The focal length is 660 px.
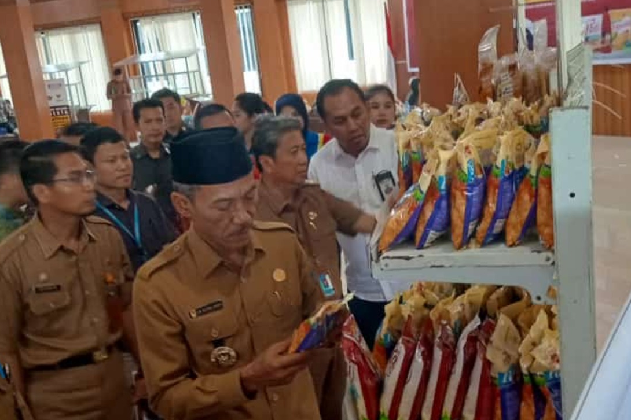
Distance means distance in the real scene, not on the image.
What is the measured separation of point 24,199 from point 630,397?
2575 millimetres

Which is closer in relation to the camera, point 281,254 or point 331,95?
point 281,254

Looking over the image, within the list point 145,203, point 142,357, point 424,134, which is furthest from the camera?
point 145,203

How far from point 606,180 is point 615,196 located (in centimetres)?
64

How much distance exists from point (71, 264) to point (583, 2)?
8258 mm

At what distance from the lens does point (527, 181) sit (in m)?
1.48

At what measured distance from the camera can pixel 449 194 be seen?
1.54 meters

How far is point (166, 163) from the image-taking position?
12.0ft

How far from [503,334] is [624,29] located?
309 inches

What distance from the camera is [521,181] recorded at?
151cm

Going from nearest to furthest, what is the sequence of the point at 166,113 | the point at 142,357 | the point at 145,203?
the point at 142,357
the point at 145,203
the point at 166,113

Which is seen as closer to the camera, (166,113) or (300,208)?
(300,208)

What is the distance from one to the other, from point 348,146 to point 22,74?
7632 mm

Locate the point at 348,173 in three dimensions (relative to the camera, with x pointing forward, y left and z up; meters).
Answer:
(2.61, -0.13, 0.14)

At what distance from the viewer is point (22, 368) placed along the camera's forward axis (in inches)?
80.8

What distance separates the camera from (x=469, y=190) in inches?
58.6

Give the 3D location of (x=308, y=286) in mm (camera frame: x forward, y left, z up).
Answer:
(1650, 18, -191)

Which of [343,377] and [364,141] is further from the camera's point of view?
[364,141]

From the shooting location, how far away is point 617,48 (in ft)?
27.7

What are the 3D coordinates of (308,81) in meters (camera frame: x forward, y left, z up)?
(14.61, 0.16, 2.86)

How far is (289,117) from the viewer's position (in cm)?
250

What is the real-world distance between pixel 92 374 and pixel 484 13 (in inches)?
73.0

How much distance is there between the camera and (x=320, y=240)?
231cm
